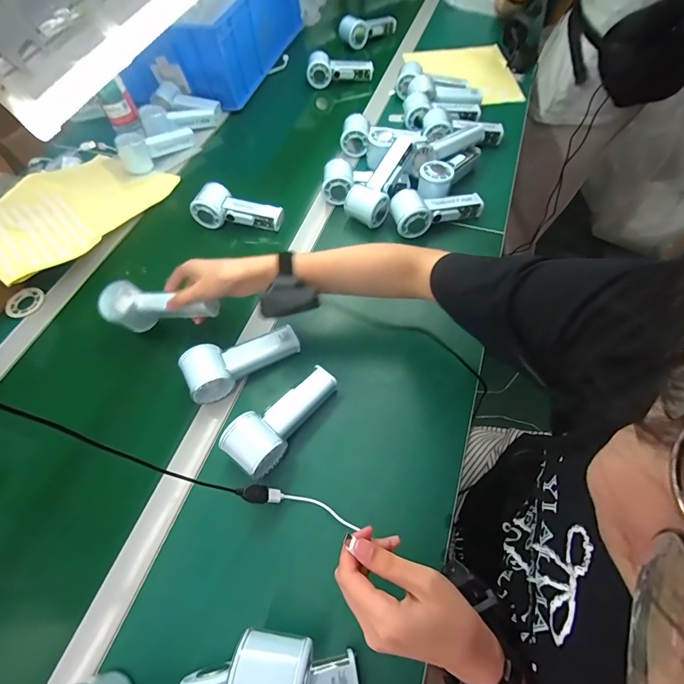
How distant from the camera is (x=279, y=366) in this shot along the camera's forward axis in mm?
528

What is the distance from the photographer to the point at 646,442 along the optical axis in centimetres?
22.8

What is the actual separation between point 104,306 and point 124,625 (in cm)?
37.9

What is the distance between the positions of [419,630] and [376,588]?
1.43 inches

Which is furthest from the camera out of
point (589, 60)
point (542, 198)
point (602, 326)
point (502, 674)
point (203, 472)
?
point (542, 198)

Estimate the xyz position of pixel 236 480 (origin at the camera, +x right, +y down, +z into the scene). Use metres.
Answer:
(-0.119, 0.157, 0.425)

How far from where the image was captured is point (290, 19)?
106.7 cm

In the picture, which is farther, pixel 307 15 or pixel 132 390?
pixel 307 15

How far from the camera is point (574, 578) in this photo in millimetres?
269

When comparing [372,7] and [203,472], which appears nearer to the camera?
[203,472]

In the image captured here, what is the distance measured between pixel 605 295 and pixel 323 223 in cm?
54.8

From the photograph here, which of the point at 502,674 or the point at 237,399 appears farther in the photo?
the point at 237,399

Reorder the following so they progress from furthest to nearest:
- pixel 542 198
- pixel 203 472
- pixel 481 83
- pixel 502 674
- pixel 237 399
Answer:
pixel 542 198 → pixel 481 83 → pixel 237 399 → pixel 203 472 → pixel 502 674

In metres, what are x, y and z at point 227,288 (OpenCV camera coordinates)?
(-0.140, -0.066, 0.459)

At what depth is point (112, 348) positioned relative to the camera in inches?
30.61

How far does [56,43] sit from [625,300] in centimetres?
38.2

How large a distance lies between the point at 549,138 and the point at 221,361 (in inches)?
35.98

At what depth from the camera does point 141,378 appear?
2.678 feet

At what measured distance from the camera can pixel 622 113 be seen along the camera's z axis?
0.860 meters

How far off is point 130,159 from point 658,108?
4.694ft

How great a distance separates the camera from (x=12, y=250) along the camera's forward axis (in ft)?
1.883

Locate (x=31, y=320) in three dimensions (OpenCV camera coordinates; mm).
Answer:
(-503, -36, 609)

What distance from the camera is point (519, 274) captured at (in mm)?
323
